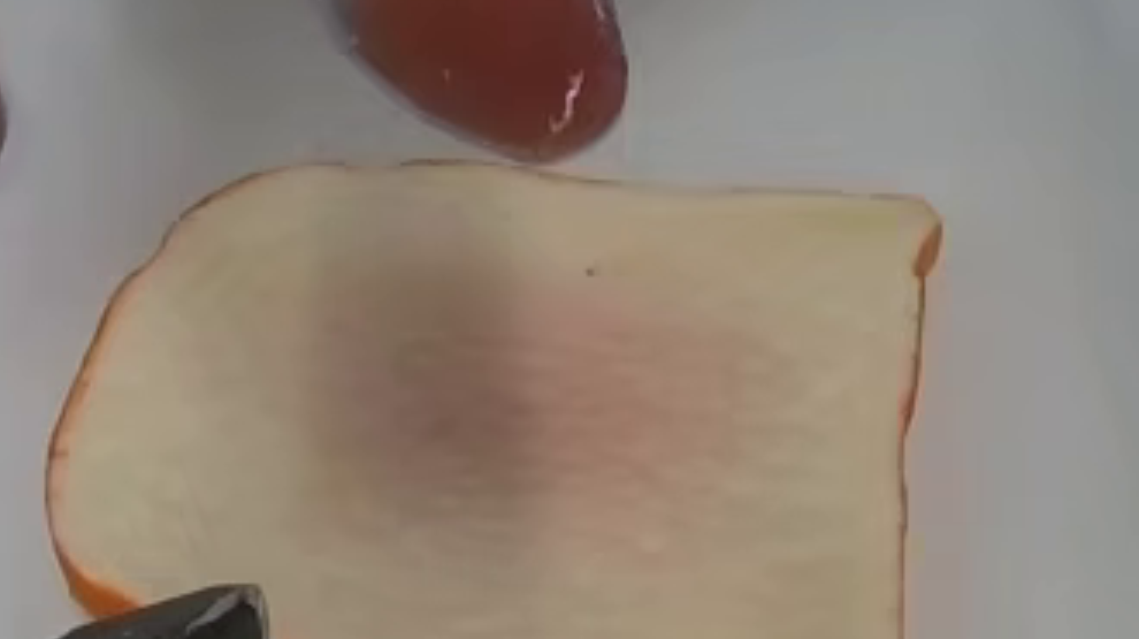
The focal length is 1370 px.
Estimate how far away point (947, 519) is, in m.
0.21
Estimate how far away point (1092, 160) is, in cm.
25.4
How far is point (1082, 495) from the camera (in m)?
0.21
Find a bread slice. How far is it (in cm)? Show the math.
Pixel: (540, 443)
Edges: (55, 431), (902, 498)
Span in pixels = √((902 − 55)² + (498 − 431)²) = 850 px
Real span ≈ 13.1 cm
Distance = focal length × real span / span in pixels = 1370 × 13.1 / 850 = 21.1 cm
